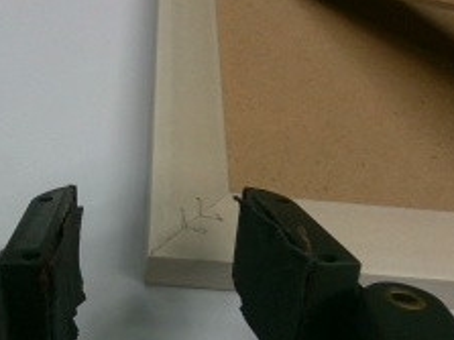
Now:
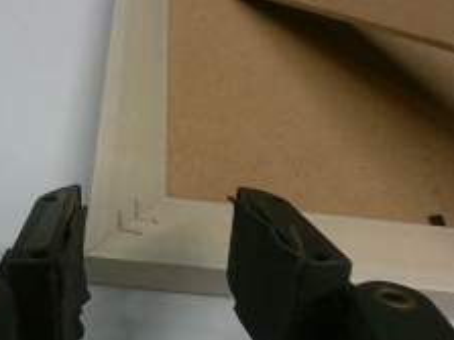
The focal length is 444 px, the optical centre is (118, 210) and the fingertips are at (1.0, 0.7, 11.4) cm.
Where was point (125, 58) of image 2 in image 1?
[176, 49]
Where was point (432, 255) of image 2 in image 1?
out of view
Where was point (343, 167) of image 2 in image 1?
[411, 157]
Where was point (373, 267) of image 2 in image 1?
[453, 263]
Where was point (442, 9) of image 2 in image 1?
out of view
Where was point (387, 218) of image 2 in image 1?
out of view
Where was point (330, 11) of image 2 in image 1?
out of view
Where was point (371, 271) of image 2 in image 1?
[451, 268]
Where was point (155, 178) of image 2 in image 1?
[217, 173]
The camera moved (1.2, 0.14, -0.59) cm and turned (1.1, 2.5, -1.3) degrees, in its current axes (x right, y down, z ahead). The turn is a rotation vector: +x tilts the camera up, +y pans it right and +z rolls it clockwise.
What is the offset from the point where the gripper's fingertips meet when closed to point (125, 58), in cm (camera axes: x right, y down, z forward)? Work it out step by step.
In image 1: (176, 49)
Lens distortion: small
Without the rotation = (176, 49) rotated by (-1.1, -2.5, 1.3) degrees = (160, 60)
Disparity in x = 160 - 125 = 35 px
Pixels from centre = 160 - 118 = 42 px
Depth = (focal length * move right - pixels from centre * move ahead) / disparity = (444 * 1.2 - 42 * (-0.59)) / 35 = (532.8 - (-24.78)) / 35 = 557.58 / 35 = 15.9 cm
Right of the camera = (x - centre x) * depth / focal length = (125 - 118) * 15.9 / 444 = 0.3 cm
Down from the camera = (y - centre y) * depth / focal length = (58 - 210) * 15.9 / 444 = -5.4 cm
From the fingertips = (right, down, depth) - fingertips = (0.3, -5.4, 15.9) - (1.0, 0.7, 11.4) = (-0.7, -6.1, 4.5) cm
Would closing now pinch that exact spot? no
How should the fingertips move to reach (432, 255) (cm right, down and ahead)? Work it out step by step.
In image 1: out of view, so can't triangulate
Estimated depth ~ 13.2 cm
Right of the camera ~ 9.5 cm
Down from the camera ~ 1.4 cm
From the fingertips = (right, down, depth) - fingertips = (9.5, 1.4, 13.2) - (1.0, 0.7, 11.4) = (8.5, 0.7, 1.8) cm
Would closing now pinch that exact spot? no
